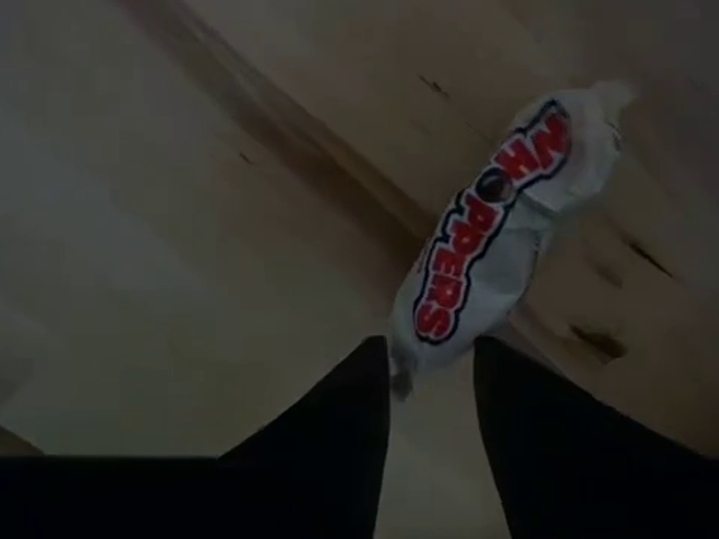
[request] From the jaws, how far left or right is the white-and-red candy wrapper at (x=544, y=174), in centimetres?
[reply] 1.6 to the right
